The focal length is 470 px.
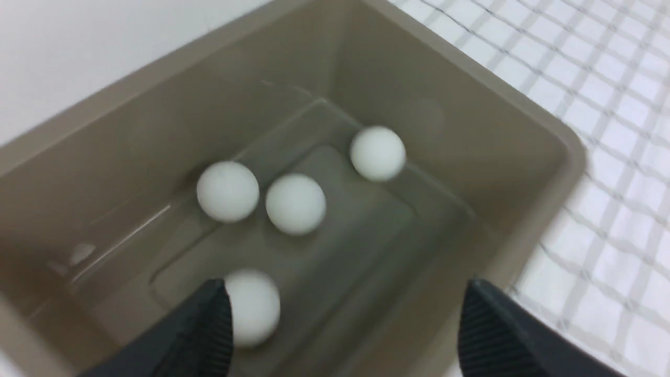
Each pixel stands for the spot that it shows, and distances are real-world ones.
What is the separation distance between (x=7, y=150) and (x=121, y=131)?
0.179 feet

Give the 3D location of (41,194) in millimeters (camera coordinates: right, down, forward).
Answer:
(-149, 0, 240)

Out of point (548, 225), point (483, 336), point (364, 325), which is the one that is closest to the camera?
point (483, 336)

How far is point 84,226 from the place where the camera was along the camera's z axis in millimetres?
279

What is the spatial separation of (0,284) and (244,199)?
14.2 centimetres

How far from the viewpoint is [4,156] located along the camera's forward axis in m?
0.218

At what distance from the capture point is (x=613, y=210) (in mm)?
390

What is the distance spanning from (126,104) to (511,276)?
0.218 metres

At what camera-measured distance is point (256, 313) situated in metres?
0.269

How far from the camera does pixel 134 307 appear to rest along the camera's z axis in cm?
28.6

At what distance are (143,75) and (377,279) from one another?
19.2cm

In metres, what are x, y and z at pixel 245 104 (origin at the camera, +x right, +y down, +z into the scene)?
(-0.065, -0.063, 0.333)

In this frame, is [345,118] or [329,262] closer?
[329,262]

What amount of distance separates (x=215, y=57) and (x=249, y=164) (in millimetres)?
91

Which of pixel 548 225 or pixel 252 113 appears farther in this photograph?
pixel 252 113

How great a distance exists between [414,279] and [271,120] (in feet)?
0.528

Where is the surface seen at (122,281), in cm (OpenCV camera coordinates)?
(-13.2, 5.4, 29.2)

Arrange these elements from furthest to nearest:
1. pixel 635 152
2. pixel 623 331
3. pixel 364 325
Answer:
1. pixel 635 152
2. pixel 623 331
3. pixel 364 325

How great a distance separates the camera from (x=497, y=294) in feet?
0.342

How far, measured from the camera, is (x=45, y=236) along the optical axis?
0.256m

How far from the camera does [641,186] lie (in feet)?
1.340

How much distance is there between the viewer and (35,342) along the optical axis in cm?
18.9
